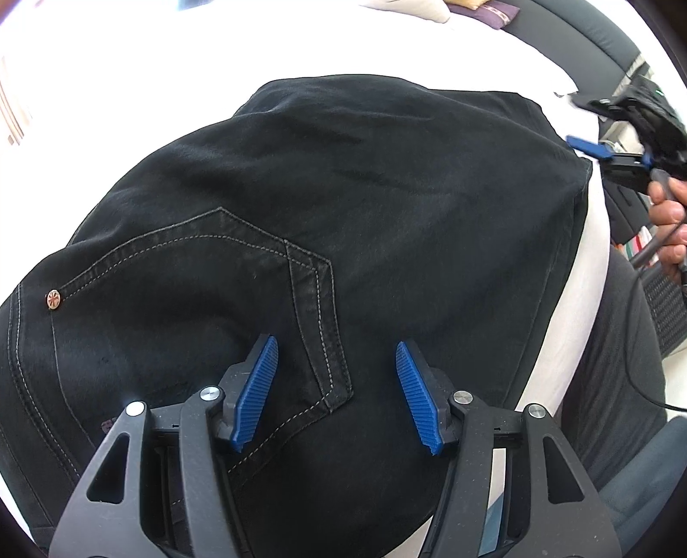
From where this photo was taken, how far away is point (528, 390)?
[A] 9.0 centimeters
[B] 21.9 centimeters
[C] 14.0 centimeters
[C]
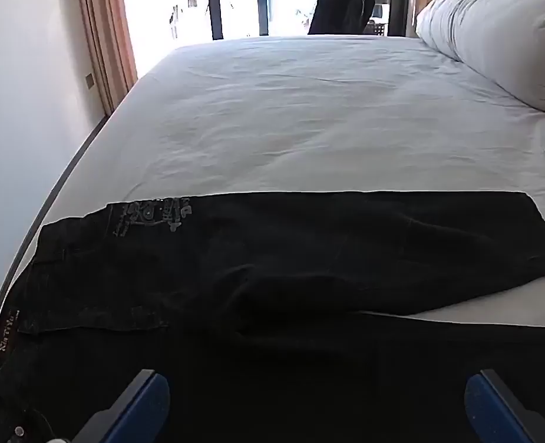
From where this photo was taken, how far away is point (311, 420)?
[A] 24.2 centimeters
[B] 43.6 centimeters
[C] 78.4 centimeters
[A]
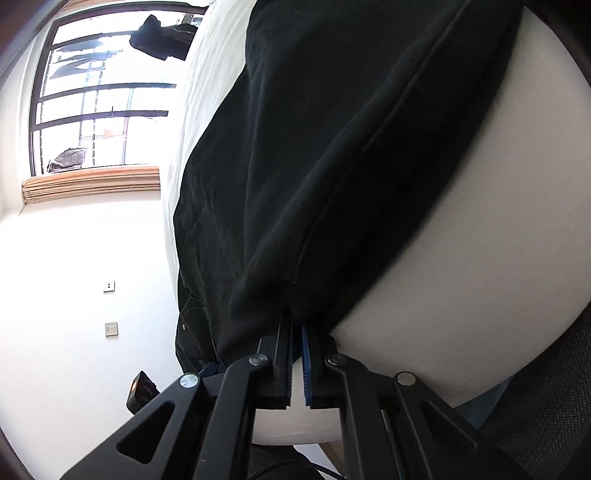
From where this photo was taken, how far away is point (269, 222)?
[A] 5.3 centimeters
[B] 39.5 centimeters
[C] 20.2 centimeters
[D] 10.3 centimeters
[D]
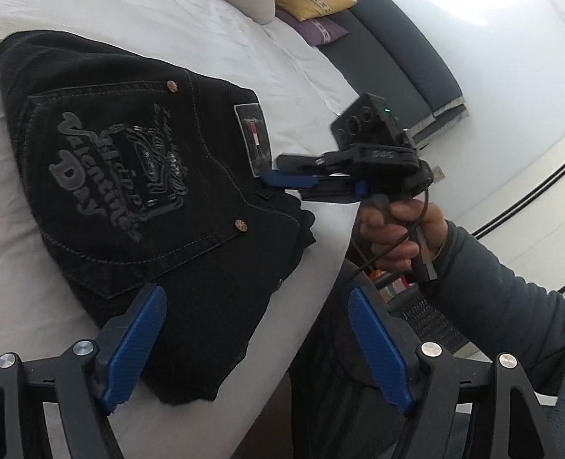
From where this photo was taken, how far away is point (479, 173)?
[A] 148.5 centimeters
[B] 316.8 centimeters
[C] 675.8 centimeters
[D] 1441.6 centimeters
[A]
